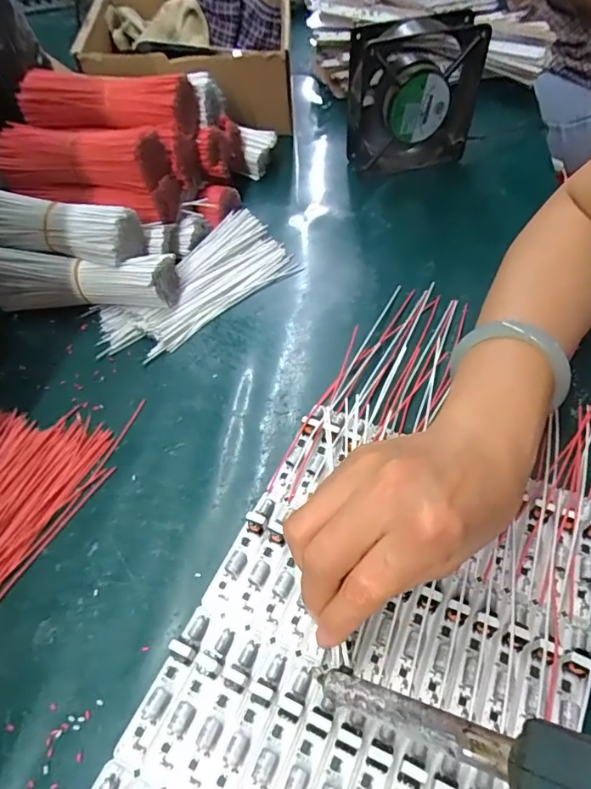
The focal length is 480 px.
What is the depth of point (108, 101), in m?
0.38
